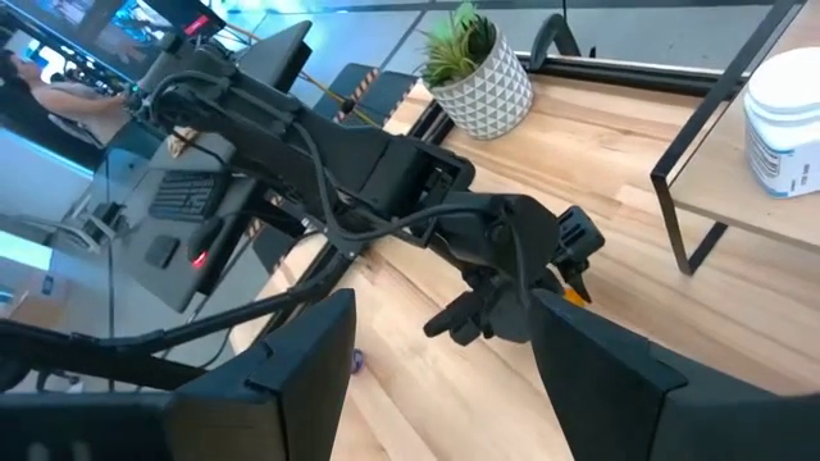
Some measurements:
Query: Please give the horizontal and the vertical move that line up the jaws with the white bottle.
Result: Right by 7.5 inches and up by 1.8 inches.
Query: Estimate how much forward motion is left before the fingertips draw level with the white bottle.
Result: 5.3 inches.
